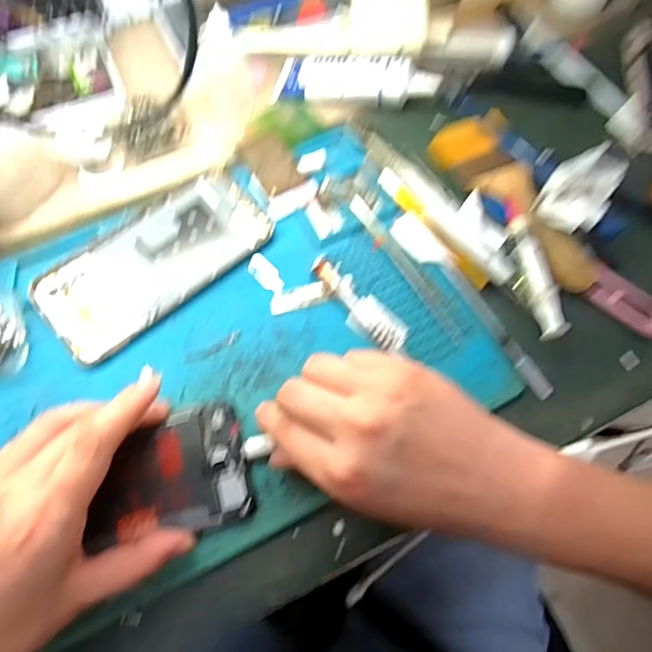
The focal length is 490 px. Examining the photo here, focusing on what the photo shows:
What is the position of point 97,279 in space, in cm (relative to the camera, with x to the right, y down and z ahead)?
(-15.9, -3.2, 34.0)

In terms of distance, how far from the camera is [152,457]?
0.954 feet

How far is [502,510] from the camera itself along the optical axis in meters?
0.225

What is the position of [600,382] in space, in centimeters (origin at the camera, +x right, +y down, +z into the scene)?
(18.1, 3.7, 32.1)

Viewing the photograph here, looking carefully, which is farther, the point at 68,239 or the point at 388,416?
the point at 68,239

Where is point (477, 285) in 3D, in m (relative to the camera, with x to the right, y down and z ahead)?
(0.106, -0.029, 0.343)

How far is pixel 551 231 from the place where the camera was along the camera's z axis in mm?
349

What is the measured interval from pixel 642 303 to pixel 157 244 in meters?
0.341

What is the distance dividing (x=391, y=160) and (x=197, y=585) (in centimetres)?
31.8

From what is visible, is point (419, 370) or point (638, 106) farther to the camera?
point (638, 106)

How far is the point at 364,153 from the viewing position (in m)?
0.386

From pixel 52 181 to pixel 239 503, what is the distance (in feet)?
0.945

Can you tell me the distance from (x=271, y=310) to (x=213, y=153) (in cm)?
16.2

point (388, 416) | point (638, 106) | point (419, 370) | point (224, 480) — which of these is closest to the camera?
point (388, 416)

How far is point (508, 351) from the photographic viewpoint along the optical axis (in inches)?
12.92

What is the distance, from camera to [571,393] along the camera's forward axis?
317mm

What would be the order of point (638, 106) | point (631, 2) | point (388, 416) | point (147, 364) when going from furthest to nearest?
point (631, 2) → point (638, 106) → point (147, 364) → point (388, 416)

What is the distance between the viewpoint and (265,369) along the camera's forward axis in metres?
0.322

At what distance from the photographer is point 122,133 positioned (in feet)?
1.256

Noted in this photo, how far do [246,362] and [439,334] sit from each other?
131 millimetres

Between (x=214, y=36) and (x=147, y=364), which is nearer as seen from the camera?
(x=147, y=364)

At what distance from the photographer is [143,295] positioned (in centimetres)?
33.7

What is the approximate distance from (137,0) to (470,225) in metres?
0.361
